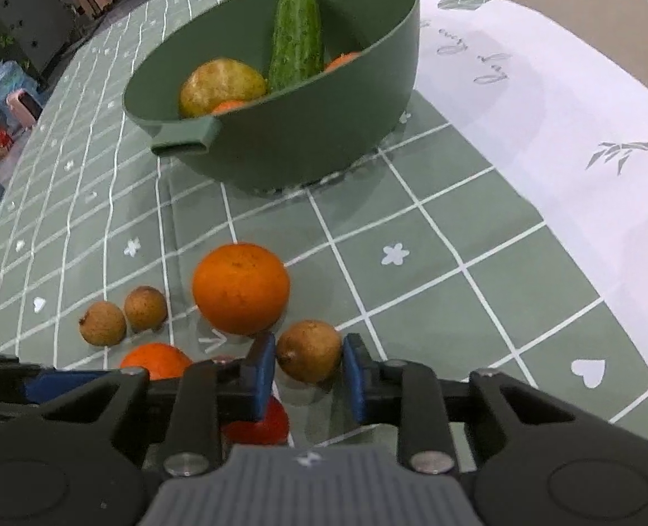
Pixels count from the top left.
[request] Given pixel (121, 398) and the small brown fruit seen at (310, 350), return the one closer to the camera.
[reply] Pixel (121, 398).
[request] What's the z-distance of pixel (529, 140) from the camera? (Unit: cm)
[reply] Approx. 21.3 cm.
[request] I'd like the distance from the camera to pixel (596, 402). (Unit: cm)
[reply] Approx. 13.2 cm.
